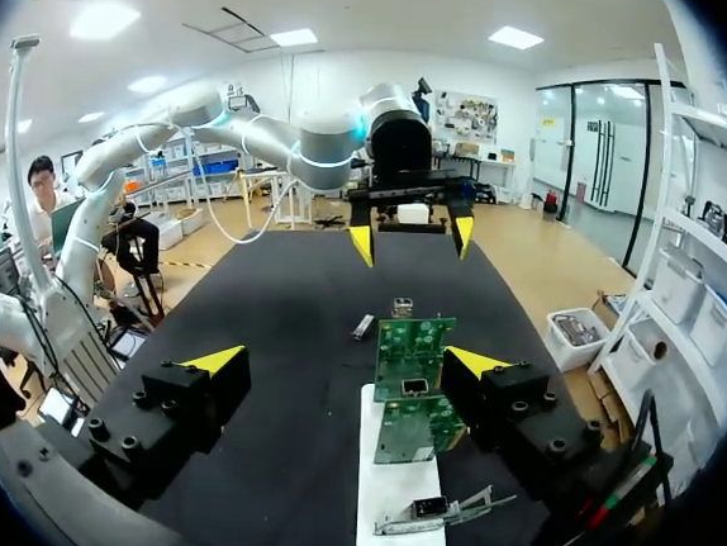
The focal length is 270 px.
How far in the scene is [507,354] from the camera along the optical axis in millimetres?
355

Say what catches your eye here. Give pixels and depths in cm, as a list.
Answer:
- boards [410,356]: 23.3 cm
- modules [362,327]: 41.3 cm

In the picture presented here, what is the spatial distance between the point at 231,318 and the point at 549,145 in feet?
15.54

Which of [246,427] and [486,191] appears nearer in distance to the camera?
[246,427]

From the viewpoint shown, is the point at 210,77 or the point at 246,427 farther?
the point at 210,77

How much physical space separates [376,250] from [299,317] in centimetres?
29.8

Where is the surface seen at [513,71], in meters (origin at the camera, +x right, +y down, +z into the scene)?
(2.506, -3.213, 2.895)

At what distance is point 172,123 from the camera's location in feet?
1.47

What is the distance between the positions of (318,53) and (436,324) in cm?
445.0

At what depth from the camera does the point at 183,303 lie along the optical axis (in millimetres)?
442

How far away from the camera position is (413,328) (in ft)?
0.71

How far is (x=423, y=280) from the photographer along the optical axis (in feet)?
1.79

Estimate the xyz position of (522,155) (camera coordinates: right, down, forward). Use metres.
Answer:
(2.699, -1.925, 3.593)

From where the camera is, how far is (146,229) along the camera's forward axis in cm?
136.1

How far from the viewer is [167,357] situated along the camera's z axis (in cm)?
32.1

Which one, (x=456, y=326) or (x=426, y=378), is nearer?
(x=426, y=378)

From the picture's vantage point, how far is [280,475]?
20.6cm

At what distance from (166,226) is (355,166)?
3.07 m
